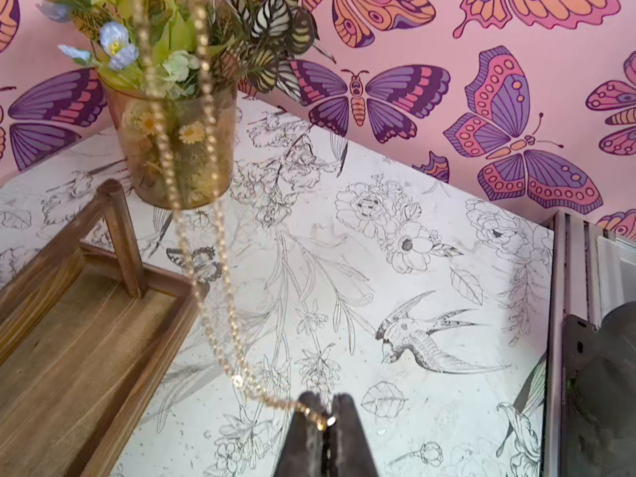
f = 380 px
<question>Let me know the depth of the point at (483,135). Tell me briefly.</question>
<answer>Roughly 24.3 in from the viewpoint.</answer>
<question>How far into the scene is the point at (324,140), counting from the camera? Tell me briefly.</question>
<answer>Somewhere near 27.0 in.</answer>
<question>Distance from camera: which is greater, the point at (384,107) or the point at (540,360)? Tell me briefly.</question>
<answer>The farther one is the point at (384,107).</answer>
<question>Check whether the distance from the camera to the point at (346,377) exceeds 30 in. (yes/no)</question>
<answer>No</answer>
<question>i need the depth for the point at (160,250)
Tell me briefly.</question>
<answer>Roughly 19.4 in from the viewpoint.</answer>
